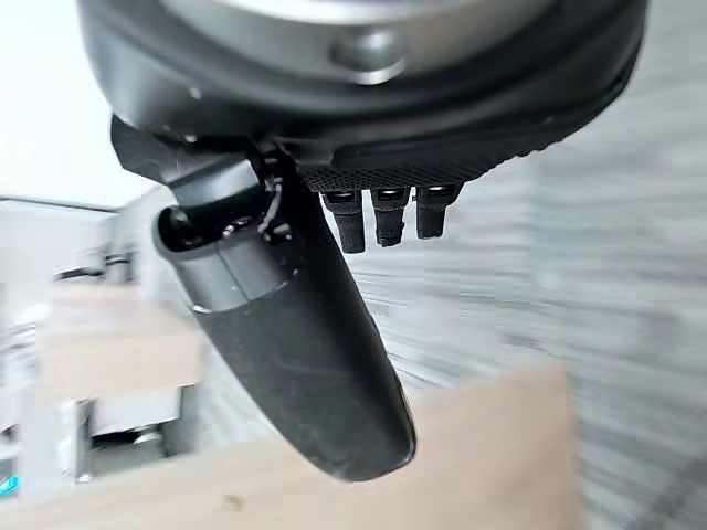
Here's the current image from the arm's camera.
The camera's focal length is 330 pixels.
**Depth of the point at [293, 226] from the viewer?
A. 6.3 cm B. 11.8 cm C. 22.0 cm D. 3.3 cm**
A. 6.3 cm

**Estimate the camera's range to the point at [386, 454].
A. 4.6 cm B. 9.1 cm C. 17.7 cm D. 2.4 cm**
B. 9.1 cm

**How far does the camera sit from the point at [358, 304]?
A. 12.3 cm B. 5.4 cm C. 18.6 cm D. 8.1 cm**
D. 8.1 cm

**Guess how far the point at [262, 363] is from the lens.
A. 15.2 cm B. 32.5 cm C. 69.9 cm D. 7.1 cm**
D. 7.1 cm

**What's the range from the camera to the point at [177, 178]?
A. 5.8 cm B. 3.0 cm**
A. 5.8 cm

